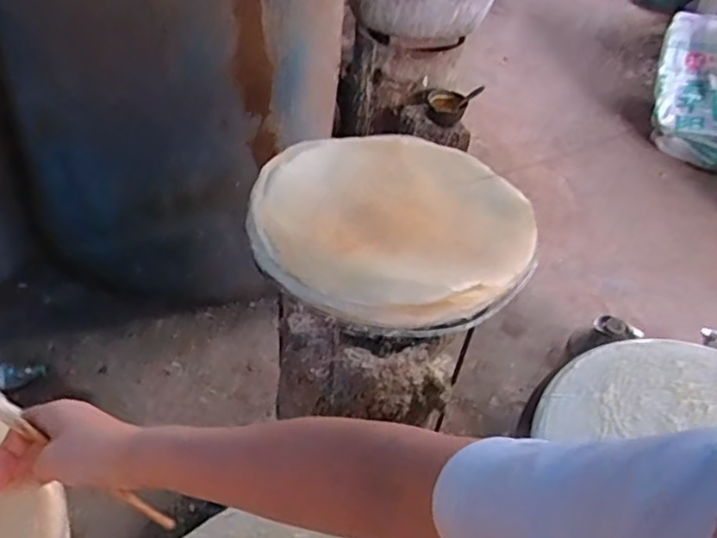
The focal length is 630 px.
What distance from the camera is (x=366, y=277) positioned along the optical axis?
75.6 centimetres

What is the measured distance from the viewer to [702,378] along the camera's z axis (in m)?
0.732

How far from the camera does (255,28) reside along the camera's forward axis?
4.609ft

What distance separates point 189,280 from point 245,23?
73.1 centimetres

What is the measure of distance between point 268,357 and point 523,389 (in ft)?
2.335

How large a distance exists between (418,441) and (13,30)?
1438 mm

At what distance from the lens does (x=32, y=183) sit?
1.644 metres

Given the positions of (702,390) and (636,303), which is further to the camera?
(636,303)

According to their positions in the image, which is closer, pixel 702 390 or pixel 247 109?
pixel 702 390

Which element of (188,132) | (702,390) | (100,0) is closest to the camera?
(702,390)

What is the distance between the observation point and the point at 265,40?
1.419 m

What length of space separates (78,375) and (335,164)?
1042 mm

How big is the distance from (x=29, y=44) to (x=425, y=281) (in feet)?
3.826

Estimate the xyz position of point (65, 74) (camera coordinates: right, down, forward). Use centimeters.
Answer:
(-66.0, -43.8, 141.7)

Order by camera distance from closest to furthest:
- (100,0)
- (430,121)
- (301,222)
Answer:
(301,222) < (100,0) < (430,121)

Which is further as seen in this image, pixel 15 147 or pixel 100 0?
pixel 15 147

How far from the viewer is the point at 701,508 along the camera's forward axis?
244 millimetres

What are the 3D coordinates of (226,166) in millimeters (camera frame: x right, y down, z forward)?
(-327, -252, 1563)

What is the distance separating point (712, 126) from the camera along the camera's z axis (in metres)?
2.582

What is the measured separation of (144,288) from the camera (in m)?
1.780

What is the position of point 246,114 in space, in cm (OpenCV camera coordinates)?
(-27.2, -37.3, 152.9)

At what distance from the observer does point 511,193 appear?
903 mm

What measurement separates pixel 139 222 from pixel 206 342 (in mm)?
376
